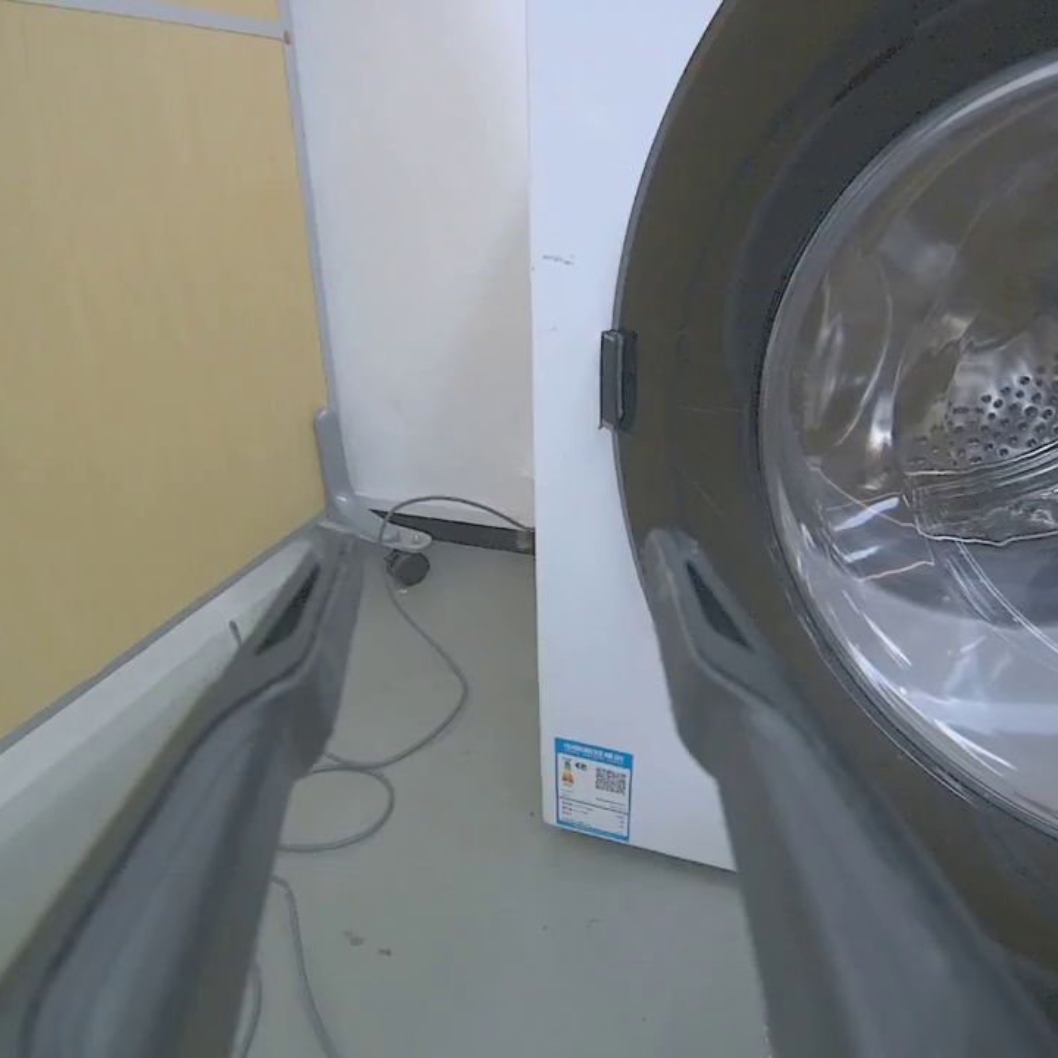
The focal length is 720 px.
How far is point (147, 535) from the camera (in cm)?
88.3
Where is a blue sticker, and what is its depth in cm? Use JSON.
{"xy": [592, 773], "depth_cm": 62.6}
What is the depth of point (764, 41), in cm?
33.5
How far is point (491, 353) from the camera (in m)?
1.064
